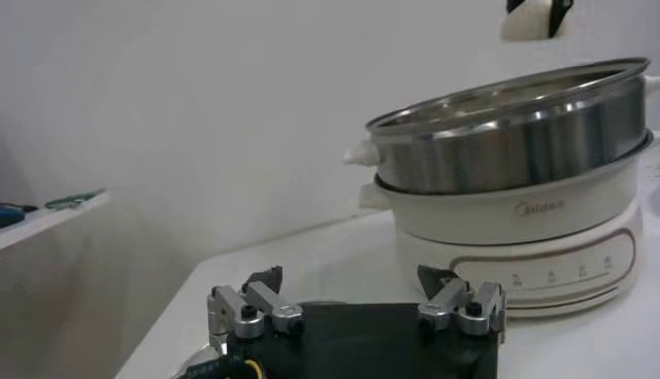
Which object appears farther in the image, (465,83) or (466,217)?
(465,83)

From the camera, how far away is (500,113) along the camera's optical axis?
0.915ft

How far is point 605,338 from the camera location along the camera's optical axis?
0.978 feet

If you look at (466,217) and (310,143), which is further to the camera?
(310,143)

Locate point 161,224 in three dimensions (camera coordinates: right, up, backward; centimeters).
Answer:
(-38.5, -6.6, -77.2)

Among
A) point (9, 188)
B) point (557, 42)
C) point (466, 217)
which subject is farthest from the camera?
point (9, 188)

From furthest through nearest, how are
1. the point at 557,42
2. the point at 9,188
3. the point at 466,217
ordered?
the point at 9,188 → the point at 557,42 → the point at 466,217

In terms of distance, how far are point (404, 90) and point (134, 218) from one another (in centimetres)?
66.0

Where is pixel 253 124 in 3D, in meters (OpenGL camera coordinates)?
(-0.162, 0.149, -0.716)

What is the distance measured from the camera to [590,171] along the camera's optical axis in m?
0.280

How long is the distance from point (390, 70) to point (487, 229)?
46.8cm

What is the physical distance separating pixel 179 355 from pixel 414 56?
2.147ft

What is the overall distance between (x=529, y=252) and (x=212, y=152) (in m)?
0.624

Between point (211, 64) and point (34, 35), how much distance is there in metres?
0.354

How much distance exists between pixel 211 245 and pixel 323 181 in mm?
298

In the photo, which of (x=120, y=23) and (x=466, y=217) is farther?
(x=120, y=23)

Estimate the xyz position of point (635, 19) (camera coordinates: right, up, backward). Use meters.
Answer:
(0.590, 0.340, -0.654)

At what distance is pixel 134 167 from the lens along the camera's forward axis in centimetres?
73.9

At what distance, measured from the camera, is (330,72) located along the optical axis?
0.689 metres

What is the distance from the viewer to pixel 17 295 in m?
0.814

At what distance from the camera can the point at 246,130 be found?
71.9cm

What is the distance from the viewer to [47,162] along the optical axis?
2.417ft

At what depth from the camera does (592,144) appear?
27.6 cm
